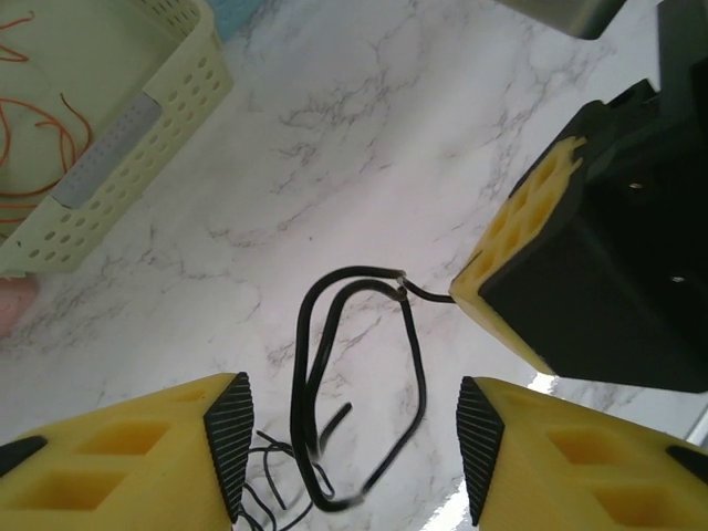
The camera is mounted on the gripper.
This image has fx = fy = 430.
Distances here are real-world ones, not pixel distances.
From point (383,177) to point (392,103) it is 6 centimeters.
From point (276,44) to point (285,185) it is 11 centimeters.
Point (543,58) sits 33 centimeters from the camera.
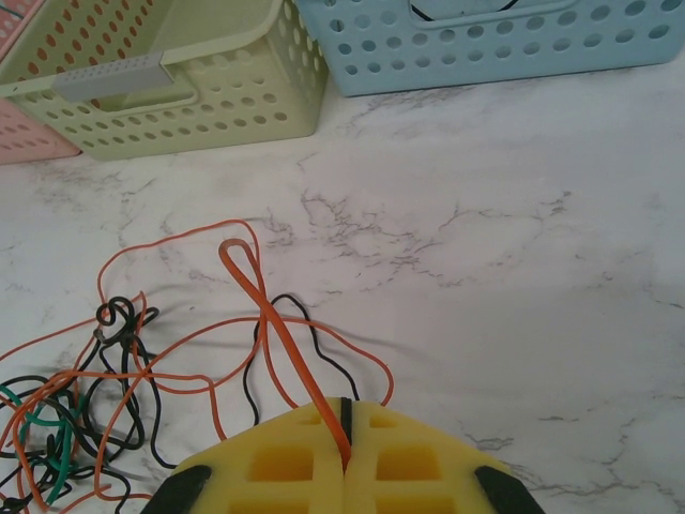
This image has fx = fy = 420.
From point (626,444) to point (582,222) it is 10 centimeters.
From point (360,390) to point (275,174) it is 15 centimeters.
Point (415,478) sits 7 centimeters from the camera.
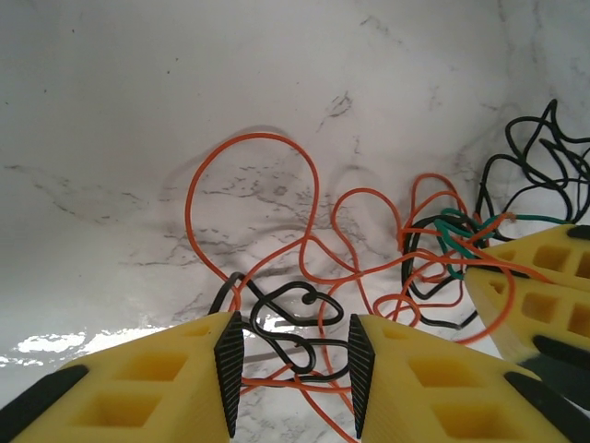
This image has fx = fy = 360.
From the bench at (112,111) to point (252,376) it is 12 centimeters.
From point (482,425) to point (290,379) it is 11 centimeters.
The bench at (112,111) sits 11 centimeters from the camera.
